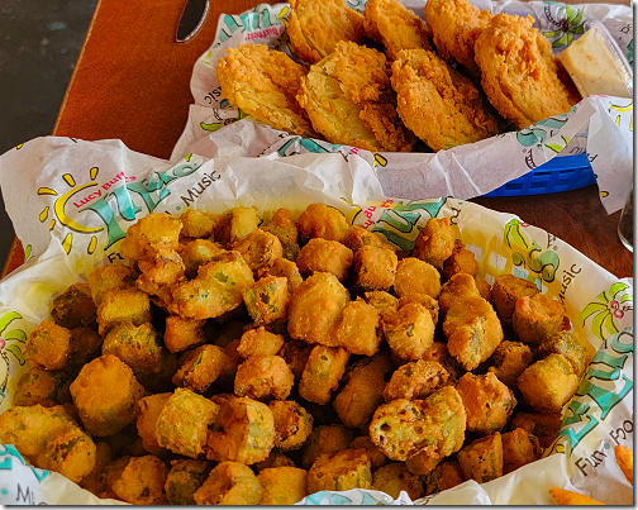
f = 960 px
**What size is the fried okra near <213, 287> along its longest edge, in inches?**
1.4 in.

**What is the distance between the camera and the fried okra piece near <420, 427>, in inches?**
Close to 14.1 in.

**how wide is the fried okra piece near <420, 427>, more than 0.4 in? Return a boolean.**
True

**Could you estimate how far the fried okra near <213, 287> is from the camera, in inches?**
15.6 in, roughly.

**Before I do anything, I need to know how wide the fried okra near <213, 287> is. [inches]**
Maybe 0.8 in.

